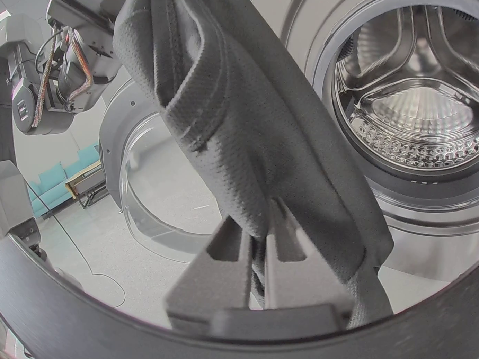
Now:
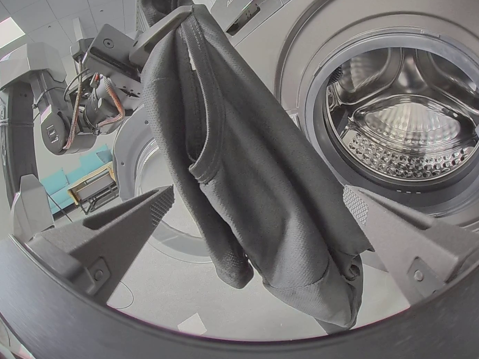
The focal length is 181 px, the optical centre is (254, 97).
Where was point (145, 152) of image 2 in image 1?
[132, 137]
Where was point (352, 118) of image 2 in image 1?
[358, 106]
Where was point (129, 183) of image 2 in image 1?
[115, 172]
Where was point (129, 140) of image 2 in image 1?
[114, 124]
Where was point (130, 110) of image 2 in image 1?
[105, 78]
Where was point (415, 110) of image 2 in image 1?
[425, 96]
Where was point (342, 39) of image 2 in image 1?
[356, 0]
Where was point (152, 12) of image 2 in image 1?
out of view
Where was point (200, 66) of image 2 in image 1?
out of view
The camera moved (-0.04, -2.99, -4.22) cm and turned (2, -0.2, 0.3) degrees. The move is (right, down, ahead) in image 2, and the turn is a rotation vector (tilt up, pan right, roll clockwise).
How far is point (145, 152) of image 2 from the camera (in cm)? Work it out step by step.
Match in image 1: (132, 137)
Lens distortion: too large to triangulate
Estimated depth ≈ 33.2 cm
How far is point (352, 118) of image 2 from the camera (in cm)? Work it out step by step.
Match in image 1: (358, 106)
Lens distortion: too large to triangulate
Estimated depth ≈ 57.1 cm
